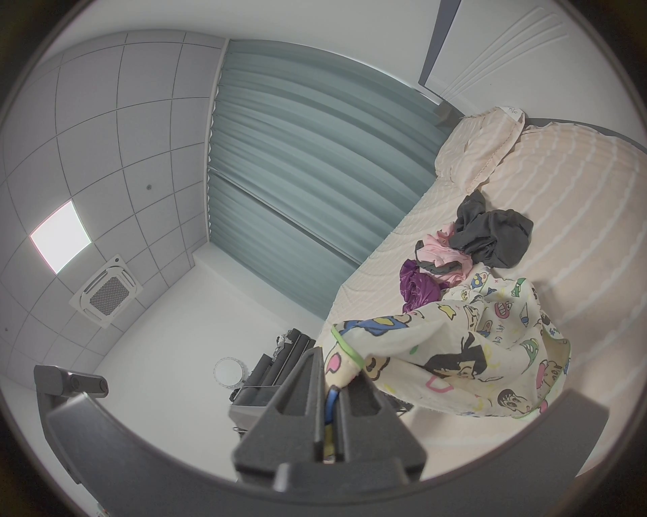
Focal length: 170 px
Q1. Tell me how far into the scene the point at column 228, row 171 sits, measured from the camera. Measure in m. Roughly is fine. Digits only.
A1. 2.0

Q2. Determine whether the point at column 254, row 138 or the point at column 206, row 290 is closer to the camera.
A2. point at column 254, row 138

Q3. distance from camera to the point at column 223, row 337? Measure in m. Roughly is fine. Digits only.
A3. 2.6

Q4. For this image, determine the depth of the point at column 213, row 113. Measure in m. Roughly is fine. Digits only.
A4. 1.6

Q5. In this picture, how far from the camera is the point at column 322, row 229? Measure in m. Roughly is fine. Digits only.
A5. 2.0

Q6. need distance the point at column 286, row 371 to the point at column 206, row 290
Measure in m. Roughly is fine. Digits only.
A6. 2.1

